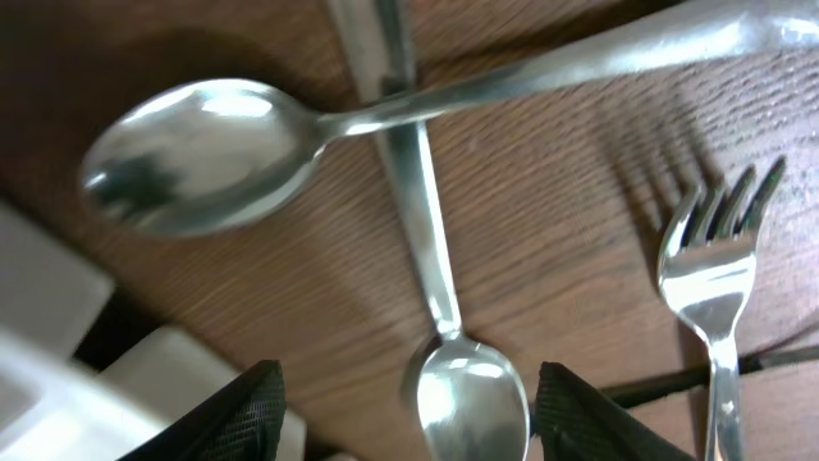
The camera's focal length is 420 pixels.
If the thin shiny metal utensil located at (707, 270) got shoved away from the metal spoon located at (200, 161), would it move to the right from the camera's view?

Yes

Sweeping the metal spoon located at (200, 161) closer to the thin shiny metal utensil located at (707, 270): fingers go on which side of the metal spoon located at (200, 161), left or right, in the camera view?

Left

